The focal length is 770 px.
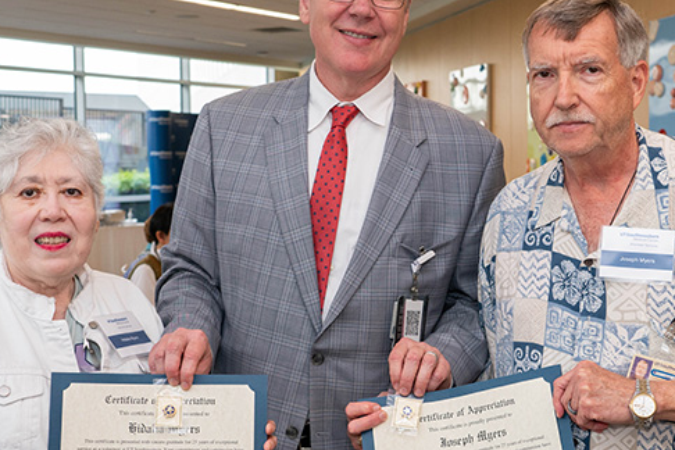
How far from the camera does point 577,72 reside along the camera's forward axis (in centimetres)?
155

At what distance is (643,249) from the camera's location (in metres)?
1.50

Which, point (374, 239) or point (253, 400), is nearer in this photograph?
point (253, 400)

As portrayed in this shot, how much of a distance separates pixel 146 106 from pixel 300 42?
384cm

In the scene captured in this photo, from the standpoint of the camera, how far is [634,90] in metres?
1.60

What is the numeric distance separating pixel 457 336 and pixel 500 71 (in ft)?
29.1

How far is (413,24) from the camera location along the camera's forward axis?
1250 centimetres

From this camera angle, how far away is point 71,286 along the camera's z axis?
1800mm

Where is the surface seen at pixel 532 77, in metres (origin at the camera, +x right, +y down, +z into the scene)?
(0.42, -0.32, 1.63)

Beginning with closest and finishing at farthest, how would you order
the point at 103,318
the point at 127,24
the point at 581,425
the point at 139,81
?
1. the point at 581,425
2. the point at 103,318
3. the point at 127,24
4. the point at 139,81

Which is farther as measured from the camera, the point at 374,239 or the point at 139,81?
the point at 139,81

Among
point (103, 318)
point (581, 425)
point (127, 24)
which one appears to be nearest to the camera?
point (581, 425)

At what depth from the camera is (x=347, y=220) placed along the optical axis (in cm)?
187

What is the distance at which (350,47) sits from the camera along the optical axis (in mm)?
1858

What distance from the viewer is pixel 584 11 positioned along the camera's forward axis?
1.53 m

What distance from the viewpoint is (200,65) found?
56.1ft

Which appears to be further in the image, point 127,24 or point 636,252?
point 127,24

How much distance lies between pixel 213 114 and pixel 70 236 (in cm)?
50

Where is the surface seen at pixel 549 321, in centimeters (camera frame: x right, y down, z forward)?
(44, 20, 159)

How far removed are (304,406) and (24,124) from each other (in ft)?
2.93

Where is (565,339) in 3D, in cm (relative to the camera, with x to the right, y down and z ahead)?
(47, 23, 156)

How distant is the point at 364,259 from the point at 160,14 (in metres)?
11.4

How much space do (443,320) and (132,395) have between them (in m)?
0.77
